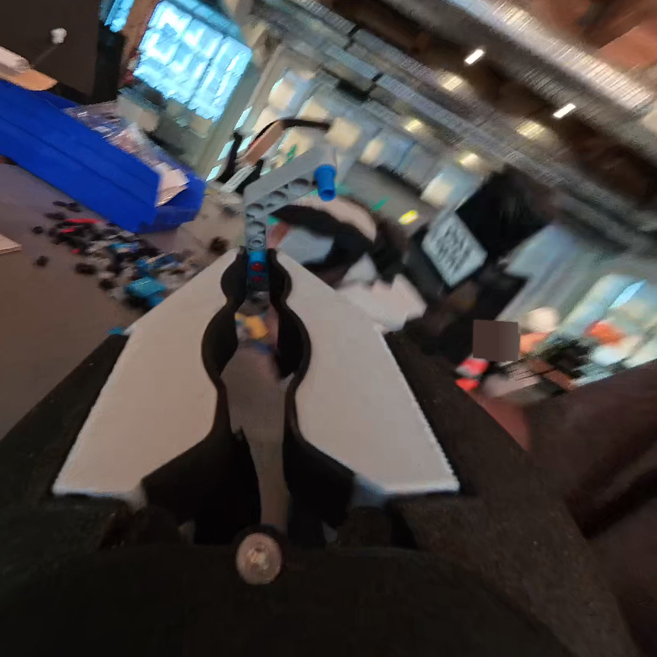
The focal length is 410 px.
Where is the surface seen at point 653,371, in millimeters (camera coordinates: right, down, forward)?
(268, 31, 408)

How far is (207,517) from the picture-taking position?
0.228m

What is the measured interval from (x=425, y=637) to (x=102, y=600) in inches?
1.43

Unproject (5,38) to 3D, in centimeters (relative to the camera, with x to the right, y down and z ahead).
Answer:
(-34.1, -30.7, 35.8)

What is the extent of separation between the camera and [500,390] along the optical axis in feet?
12.434

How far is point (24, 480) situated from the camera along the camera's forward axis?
0.196 feet

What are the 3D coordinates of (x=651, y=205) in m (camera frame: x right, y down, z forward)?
(3.537, -1.455, 5.214)

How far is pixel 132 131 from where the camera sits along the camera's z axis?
586 mm

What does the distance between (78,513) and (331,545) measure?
0.036m

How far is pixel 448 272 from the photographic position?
0.300 m

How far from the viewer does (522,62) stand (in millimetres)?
3441

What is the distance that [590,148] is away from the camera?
5046 millimetres

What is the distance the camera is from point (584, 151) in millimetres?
5090

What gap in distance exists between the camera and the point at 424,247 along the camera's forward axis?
0.308m
